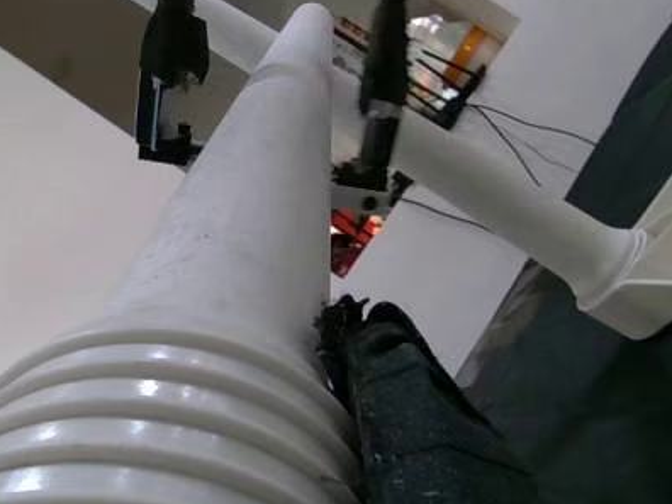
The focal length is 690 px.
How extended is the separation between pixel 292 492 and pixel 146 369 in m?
0.022

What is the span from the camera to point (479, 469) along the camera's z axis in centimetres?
7.1

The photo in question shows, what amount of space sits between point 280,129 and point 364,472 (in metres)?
0.116

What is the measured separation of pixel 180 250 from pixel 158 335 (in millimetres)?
28

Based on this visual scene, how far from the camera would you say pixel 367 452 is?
7.4 centimetres

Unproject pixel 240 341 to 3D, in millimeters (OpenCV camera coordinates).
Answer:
(-11, 10, 79)

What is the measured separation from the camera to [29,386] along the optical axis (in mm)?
77

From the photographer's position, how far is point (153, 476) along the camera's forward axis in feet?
0.217

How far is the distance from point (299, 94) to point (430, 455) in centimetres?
16.2

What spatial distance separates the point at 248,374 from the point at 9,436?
2.7 cm

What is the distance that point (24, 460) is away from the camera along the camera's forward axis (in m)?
0.067

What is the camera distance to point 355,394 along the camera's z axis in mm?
81

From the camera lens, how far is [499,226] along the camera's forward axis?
42.8 cm

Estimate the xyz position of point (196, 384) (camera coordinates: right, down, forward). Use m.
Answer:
(-0.016, 0.015, 0.076)

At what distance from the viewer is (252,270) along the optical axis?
0.335 feet

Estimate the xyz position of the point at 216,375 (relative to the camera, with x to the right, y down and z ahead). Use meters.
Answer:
(-0.014, 0.014, 0.076)

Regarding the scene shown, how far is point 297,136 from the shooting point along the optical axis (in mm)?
179
